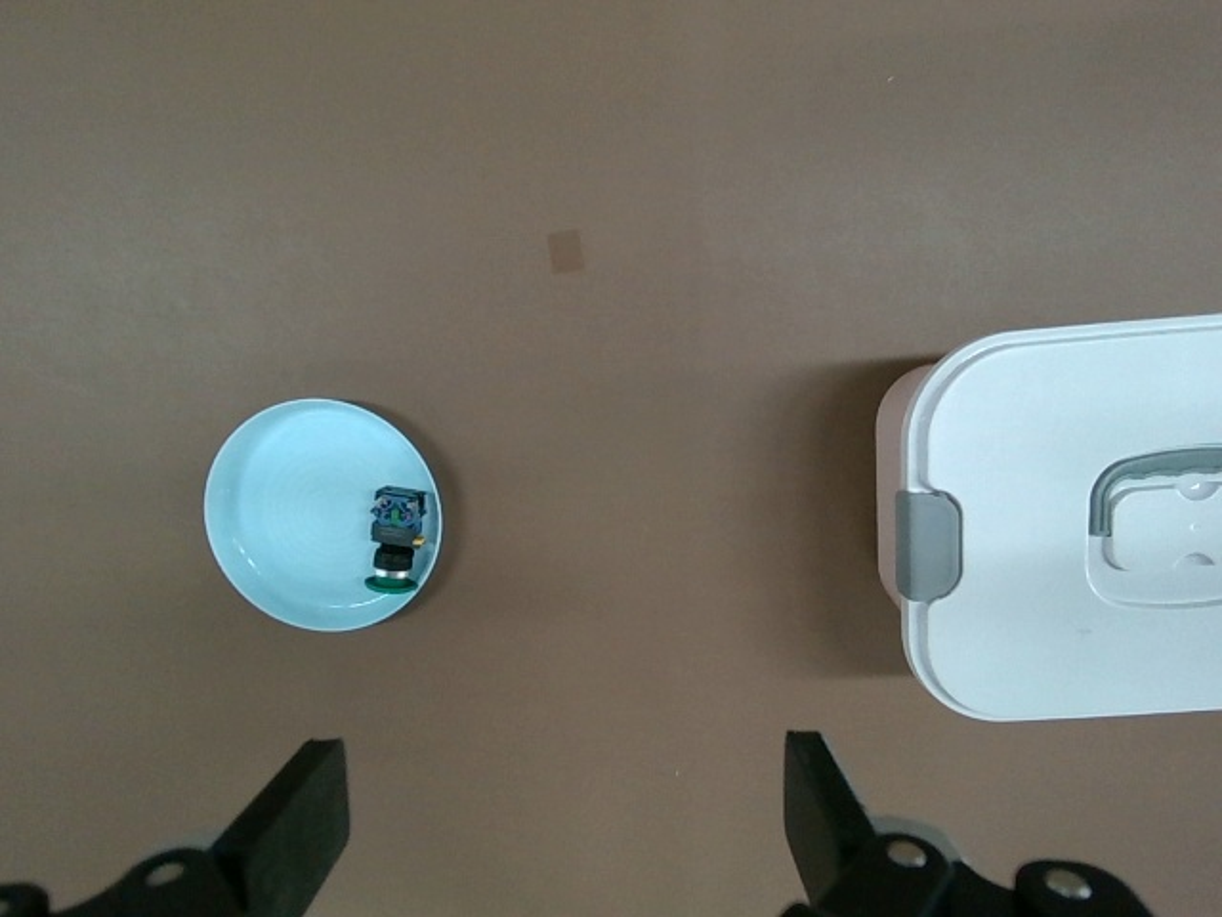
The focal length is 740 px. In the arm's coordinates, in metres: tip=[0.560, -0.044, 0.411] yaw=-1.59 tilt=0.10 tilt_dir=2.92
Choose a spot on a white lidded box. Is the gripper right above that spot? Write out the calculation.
White lidded box: pixel (1068, 516)
Where the gripper would land: (614, 449)
Error right in the picture ≈ 0.266 m
Error up in the picture ≈ -0.019 m
Picture right, in the arm's axes = (cos(yaw), sin(yaw)) = (cos(-1.59), sin(-1.59)) = (-0.019, -1.000)
Picture up, in the arm's axes = (-sin(yaw), cos(yaw)) = (1.000, -0.019)
Move = error right * picture right + error up * picture up = 0.266 * (-0.019, -1.000) + (-0.019) * (1.000, -0.019) = (-0.024, -0.266) m
Target = tip + move = (0.560, -0.044) + (-0.024, -0.266) = (0.536, -0.310) m
Length of the move = sqrt((-0.024)^2 + (-0.266)^2) = 0.267 m
Lined up (within 0.02 m)? 0.267 >= 0.02, so no
